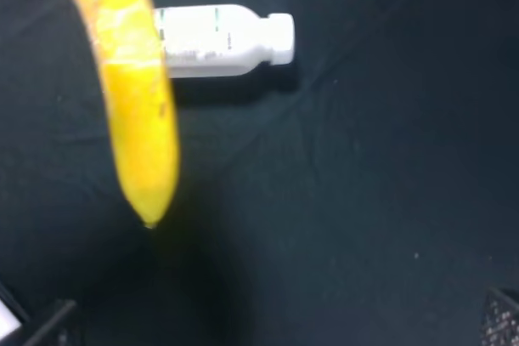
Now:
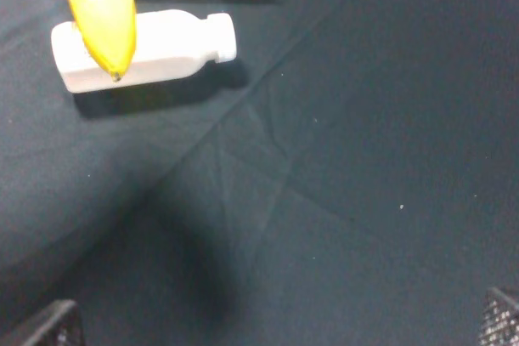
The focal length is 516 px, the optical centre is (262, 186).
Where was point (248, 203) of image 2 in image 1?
[275, 233]
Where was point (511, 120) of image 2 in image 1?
out of view
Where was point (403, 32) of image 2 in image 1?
[478, 45]
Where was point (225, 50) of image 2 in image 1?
[280, 59]
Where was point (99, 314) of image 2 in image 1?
[130, 324]
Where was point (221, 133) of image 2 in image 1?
[261, 148]
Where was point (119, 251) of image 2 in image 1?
[151, 264]
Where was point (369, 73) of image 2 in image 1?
[427, 95]
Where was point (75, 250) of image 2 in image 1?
[112, 257]
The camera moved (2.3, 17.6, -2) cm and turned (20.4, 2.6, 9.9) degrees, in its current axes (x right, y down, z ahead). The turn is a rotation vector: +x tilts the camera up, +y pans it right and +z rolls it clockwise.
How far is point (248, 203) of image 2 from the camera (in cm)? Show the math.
Match in image 1: (275, 233)
Lens distortion: small
Corrected for the turn = (275, 233) rotated by (-20.4, -2.6, -9.9) degrees = (277, 431)
Shift in y = 431 − 203 = 228 px
Pixels from centre = 431 − 186 = 245 px
Depth = (focal length × move down − pixels from centre × move ahead) ÷ shift = (516 × 17.6 − 245 × (-2)) ÷ 228 = (9081.6 − (-490)) ÷ 228 = 9571.6 ÷ 228 = 42.0 cm
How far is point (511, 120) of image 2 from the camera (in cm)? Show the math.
Match in image 1: out of view, so can't triangulate
Depth ≈ 47.8 cm
